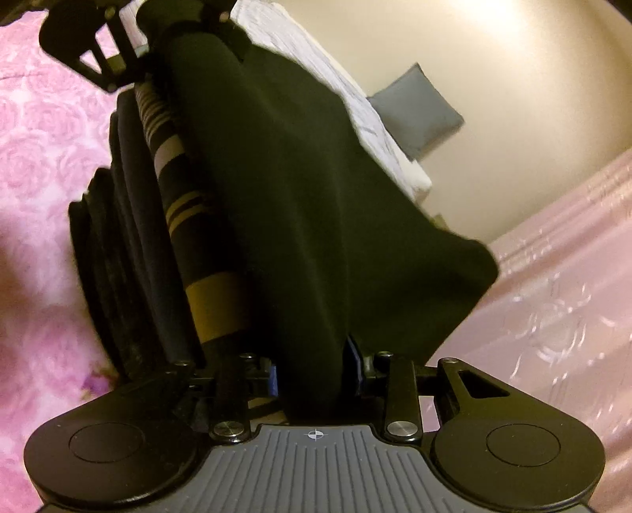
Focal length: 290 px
Q: The surface at (268,244) and the surface at (489,329): which one is nearer to the camera?
A: surface at (268,244)
Q: Depth-wise, which is further back, the surface at (510,326) or the surface at (273,279)?
A: surface at (510,326)
Q: Determine whether the surface at (500,324) or the surface at (525,188) is closer to the camera.
A: surface at (500,324)
Q: For the log: distance between the surface at (273,279) and the surface at (500,324) (mm)? Number only.
A: 1106
Q: Is the surface at (535,244) at less than 1700 mm from the camera? (yes/no)
A: Yes
Q: Taking depth into account, what's the distance between the surface at (525,188) and the surface at (489,329) (mm)? Number only.
A: 942
